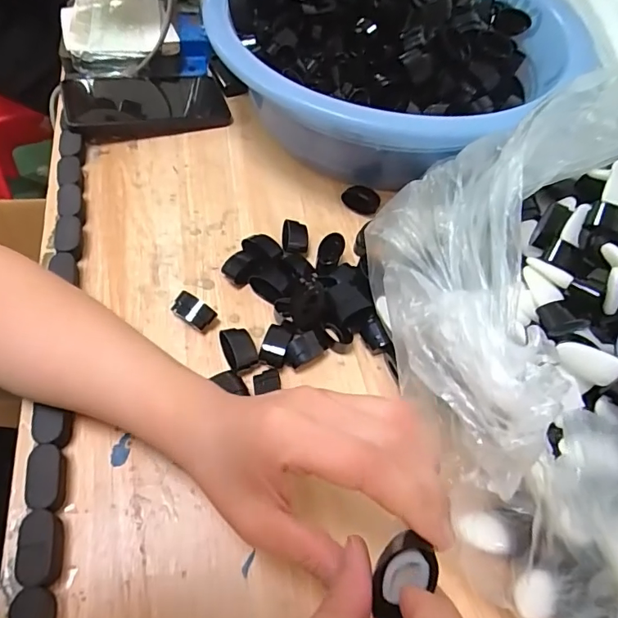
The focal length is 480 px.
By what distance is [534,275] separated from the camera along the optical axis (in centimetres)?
35.4

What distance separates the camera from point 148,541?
0.28 metres

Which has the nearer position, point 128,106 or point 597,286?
point 597,286

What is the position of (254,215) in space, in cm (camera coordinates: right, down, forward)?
(-5.0, -8.6, 43.2)

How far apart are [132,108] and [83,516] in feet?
1.37

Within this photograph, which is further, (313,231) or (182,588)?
(313,231)

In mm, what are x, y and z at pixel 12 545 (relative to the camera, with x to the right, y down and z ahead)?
(-172, 137, 269)

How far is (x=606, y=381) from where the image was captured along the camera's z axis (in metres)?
0.29

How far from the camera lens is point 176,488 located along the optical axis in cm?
29.6

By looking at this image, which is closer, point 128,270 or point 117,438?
point 117,438

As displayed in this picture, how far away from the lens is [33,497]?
0.873ft

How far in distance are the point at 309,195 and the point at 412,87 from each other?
0.463 feet

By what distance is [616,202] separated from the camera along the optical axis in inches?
13.74

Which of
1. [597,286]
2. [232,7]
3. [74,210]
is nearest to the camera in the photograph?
[597,286]

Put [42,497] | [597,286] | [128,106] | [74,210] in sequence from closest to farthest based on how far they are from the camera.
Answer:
[42,497]
[597,286]
[74,210]
[128,106]

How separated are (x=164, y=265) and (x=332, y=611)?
11.21 inches

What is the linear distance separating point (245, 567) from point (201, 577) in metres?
0.03

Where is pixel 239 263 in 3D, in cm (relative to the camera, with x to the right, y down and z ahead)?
(-5.7, -3.7, 38.1)

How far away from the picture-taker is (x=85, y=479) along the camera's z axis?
0.955 ft

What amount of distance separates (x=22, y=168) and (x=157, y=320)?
1.23 m

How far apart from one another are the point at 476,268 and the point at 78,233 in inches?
11.98

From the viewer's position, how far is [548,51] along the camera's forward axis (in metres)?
0.48

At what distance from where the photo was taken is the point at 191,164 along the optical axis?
452 millimetres
